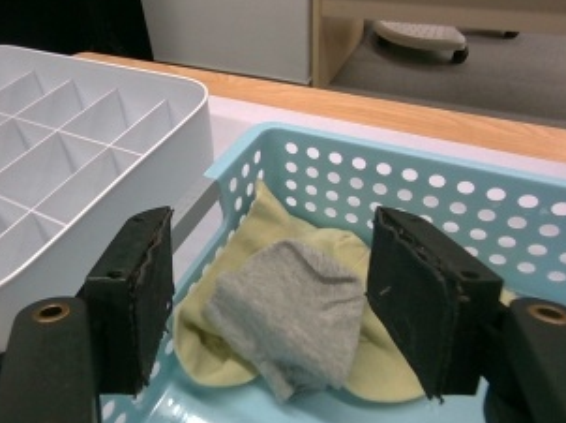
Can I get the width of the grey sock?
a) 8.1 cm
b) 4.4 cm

a

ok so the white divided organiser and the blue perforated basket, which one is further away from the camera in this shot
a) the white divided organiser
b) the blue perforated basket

a

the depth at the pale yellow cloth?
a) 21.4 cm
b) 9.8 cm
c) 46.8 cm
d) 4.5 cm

a

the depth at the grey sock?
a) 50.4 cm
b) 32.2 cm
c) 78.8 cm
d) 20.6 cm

d

